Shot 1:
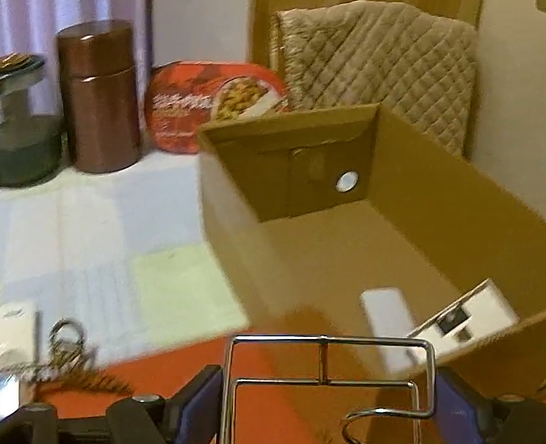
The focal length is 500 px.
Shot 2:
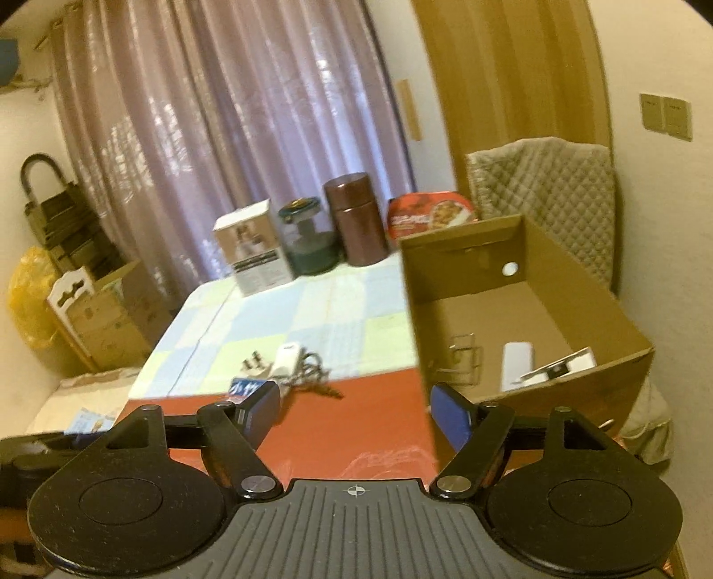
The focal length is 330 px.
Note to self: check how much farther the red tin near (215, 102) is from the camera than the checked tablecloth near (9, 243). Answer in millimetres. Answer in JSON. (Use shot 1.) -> {"value_mm": 150}
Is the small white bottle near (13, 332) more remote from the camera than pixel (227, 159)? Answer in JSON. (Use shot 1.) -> {"value": false}
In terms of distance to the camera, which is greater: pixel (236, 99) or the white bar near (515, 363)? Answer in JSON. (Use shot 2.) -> {"value": "pixel (236, 99)"}
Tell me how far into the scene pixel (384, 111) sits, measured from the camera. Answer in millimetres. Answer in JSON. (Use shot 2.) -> {"value_mm": 1327}
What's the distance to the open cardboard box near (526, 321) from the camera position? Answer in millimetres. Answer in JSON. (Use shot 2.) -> {"value_mm": 460}
